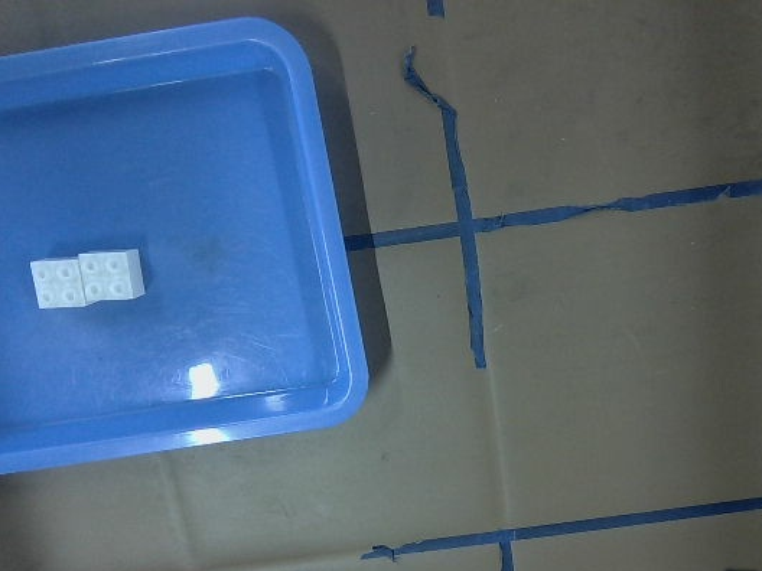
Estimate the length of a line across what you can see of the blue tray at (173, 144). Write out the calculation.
Real size ≈ 26.5 cm
Opposite edges: (127, 38), (186, 446)
Apparent size = √((186 − 127)² + (446 − 38)²) = 412 px
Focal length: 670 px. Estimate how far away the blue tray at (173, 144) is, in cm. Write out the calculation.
Distance from the camera = focal length × real size ÷ apparent size = 670 × 26.5 ÷ 412 = 43.1 cm
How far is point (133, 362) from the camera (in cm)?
48.3
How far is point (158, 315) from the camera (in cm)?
47.4
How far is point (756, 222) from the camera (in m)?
0.465
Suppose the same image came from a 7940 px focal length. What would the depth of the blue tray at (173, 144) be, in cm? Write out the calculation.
Distance from the camera = focal length × real size ÷ apparent size = 7940 × 26.5 ÷ 412 = 510.7 cm
